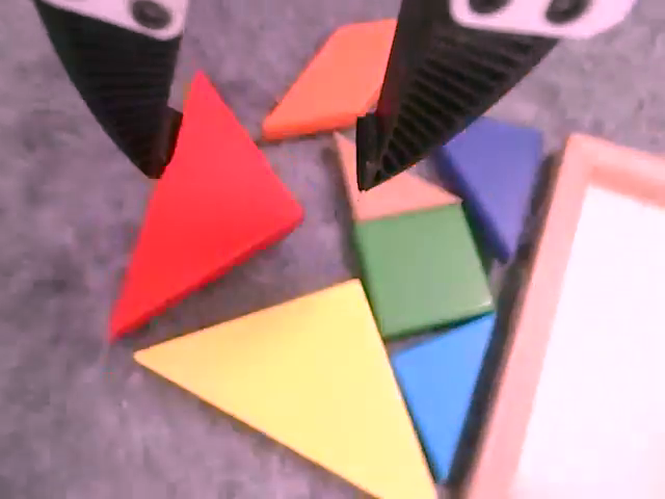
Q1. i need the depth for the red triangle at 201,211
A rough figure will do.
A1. 15 cm.

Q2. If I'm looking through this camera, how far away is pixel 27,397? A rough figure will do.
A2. 14 cm.

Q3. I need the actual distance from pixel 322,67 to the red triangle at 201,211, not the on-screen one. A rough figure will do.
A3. 7 cm.

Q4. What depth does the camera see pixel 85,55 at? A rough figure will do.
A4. 8 cm.

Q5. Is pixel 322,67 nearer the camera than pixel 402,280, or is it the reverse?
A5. Pixel 402,280.

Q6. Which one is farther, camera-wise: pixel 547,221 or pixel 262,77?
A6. Pixel 262,77.

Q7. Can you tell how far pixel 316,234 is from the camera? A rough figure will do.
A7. 15 cm.

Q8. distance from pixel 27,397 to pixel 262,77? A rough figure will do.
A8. 13 cm.

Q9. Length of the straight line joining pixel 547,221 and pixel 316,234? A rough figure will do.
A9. 7 cm.

